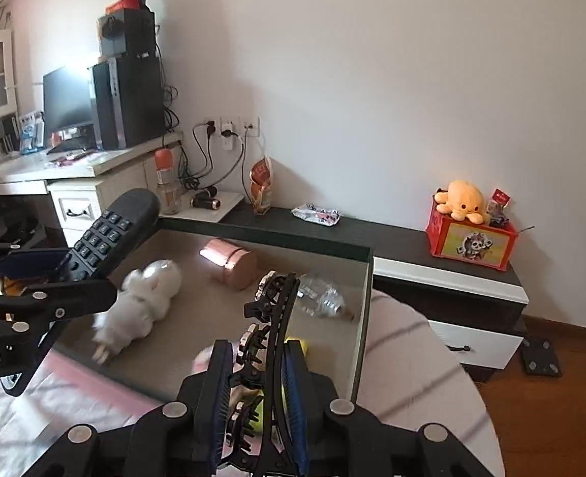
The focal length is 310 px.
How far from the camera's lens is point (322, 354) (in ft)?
0.879

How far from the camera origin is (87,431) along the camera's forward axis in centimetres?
5.3

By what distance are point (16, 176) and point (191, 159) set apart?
825mm

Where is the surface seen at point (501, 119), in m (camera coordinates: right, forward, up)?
(0.813, 0.949, 0.474)

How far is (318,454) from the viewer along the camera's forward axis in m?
0.059

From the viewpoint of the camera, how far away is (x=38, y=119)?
1413 millimetres

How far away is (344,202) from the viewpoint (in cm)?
127.4

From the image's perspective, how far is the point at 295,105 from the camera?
1.147 m

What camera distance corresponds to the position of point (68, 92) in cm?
114.2

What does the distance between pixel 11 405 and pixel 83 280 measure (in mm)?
202

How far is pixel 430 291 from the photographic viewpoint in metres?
1.004

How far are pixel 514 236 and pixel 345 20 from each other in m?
0.975

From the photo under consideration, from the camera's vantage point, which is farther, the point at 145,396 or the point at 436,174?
the point at 436,174

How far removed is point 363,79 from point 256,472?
47.40 inches

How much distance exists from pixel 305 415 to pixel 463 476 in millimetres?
44

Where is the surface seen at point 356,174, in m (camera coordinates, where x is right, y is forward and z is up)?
(0.254, 1.211, 0.255)

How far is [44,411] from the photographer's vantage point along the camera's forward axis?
0.176m

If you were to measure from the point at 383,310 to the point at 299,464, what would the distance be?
28.0cm

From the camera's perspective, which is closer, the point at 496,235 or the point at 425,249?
the point at 496,235

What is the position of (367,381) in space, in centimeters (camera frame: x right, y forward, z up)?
(6.7, 24.5, -12.0)

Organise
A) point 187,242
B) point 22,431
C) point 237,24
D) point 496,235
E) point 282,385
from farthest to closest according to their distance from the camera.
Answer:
point 237,24, point 496,235, point 187,242, point 22,431, point 282,385

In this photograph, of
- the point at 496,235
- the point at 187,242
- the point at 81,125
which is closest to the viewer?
the point at 187,242

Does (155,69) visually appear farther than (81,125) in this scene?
No
